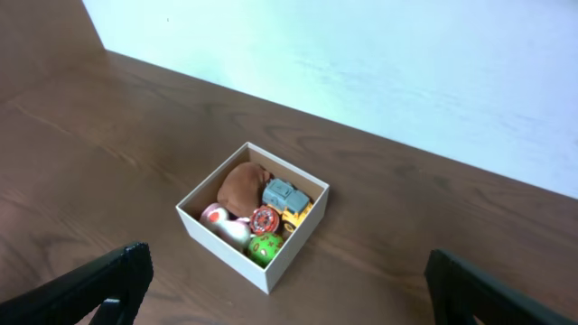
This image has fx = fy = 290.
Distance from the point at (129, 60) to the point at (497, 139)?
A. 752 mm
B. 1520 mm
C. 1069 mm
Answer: C. 1069 mm
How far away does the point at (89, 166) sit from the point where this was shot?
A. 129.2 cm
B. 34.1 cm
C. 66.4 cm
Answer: C. 66.4 cm
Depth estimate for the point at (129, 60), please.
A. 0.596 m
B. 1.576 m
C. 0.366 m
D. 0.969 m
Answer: D. 0.969 m
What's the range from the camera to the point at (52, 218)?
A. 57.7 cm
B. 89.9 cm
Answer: A. 57.7 cm
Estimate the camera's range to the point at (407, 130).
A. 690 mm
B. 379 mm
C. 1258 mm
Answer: A. 690 mm
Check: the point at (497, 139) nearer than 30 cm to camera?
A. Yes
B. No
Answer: B. No
